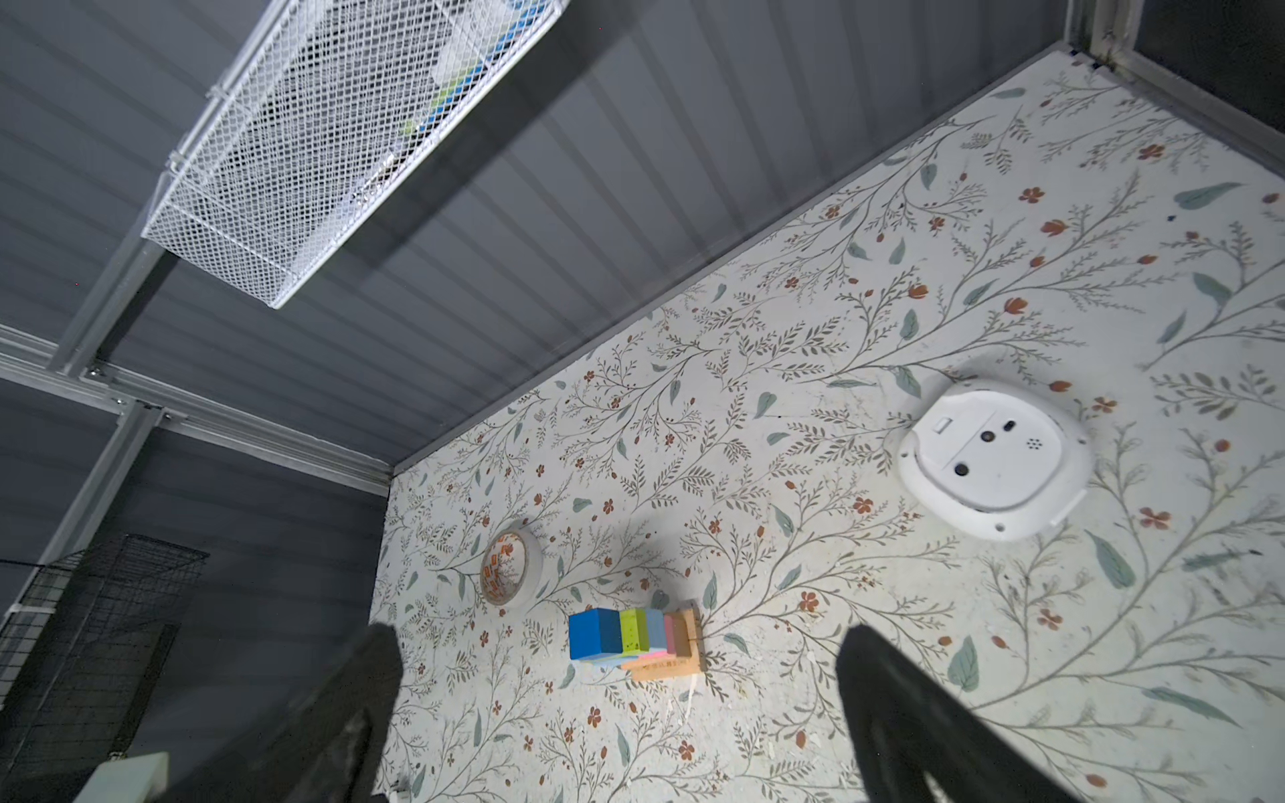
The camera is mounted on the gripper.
Teleop here, how wide is the dark-blue cube so I can set the jaws? approx. 0.039 m
what is distance of the dark-blue cube to the camera approx. 0.342 m
